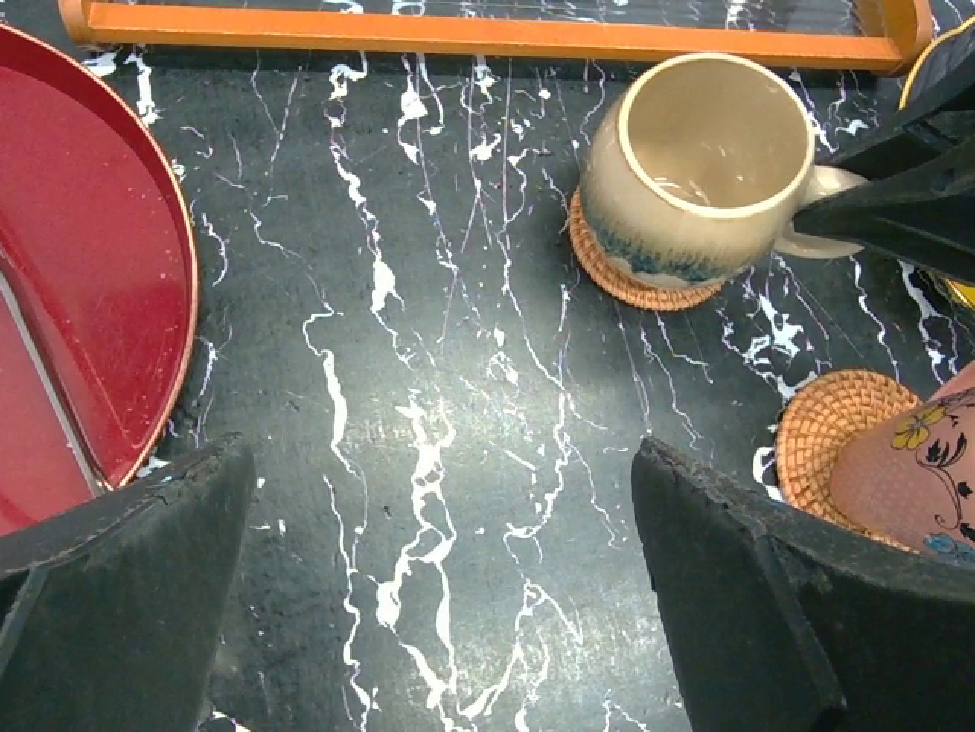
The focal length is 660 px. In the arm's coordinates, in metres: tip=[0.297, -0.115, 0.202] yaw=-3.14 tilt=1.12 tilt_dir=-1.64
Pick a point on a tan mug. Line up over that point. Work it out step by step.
Tan mug: pixel (703, 176)
Spot straight below the gripper: (390, 494)
Gap right in the picture ≈ 0.154 m
Gap up in the picture ≈ 0.162 m
Picture right, in the arm's axes = (cos(yaw), sin(yaw)) = (cos(-3.14), sin(-3.14)) = (-1.000, -0.002)
Picture up, in the arm's axes = (-sin(yaw), cos(yaw)) = (0.002, -1.000)
Move = gap right × picture right + gap up × picture up = 0.154 × (-1.000, -0.002) + 0.162 × (0.002, -1.000) = (-0.154, -0.162) m
Target = tip + move = (0.297, -0.115) + (-0.154, -0.162) = (0.143, -0.277) m
Length of the move = √((-0.154)² + (-0.162)²) = 0.224 m
Lined up already (within 0.02 m)? 0.224 ≥ 0.02, so no
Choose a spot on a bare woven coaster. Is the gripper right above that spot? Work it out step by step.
Bare woven coaster: pixel (850, 400)
Spot straight below the gripper: (390, 494)
Gap right in the picture ≈ 0.257 m
Gap up in the picture ≈ 0.055 m
Picture right, in the arm's axes = (cos(yaw), sin(yaw)) = (cos(-3.14), sin(-3.14)) = (-1.000, -0.002)
Picture up, in the arm's axes = (-sin(yaw), cos(yaw)) = (0.002, -1.000)
Move = gap right × picture right + gap up × picture up = 0.257 × (-1.000, -0.002) + 0.055 × (0.002, -1.000) = (-0.257, -0.056) m
Target = tip + move = (0.297, -0.115) + (-0.257, -0.056) = (0.040, -0.171) m
Length of the move = √((-0.257)² + (-0.056)²) = 0.263 m
Lined up (within 0.02 m)? 0.263 ≥ 0.02, so no
